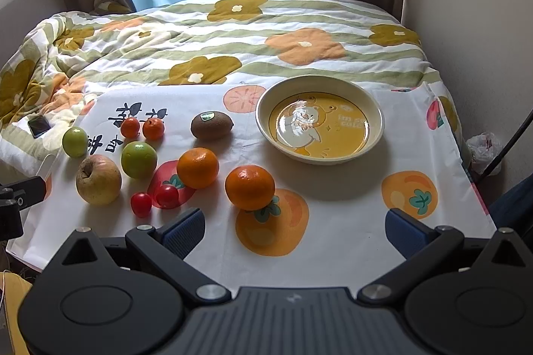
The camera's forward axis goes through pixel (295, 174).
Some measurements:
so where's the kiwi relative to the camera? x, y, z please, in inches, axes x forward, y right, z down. (16.3, -5.0, -1.1)
